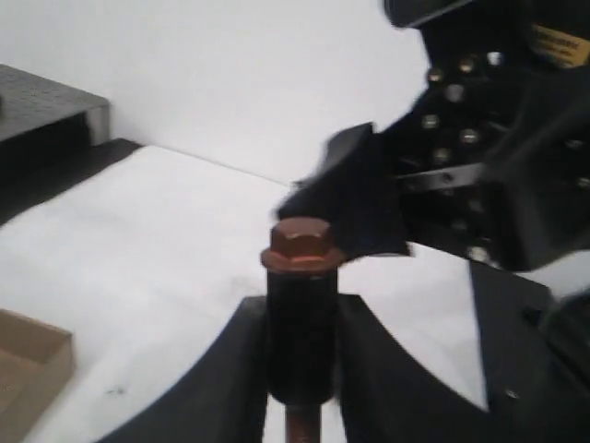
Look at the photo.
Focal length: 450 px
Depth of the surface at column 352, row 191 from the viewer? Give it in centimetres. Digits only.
18.9
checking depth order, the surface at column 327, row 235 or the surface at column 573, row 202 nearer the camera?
surface at column 327, row 235
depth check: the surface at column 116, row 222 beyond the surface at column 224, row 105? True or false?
false
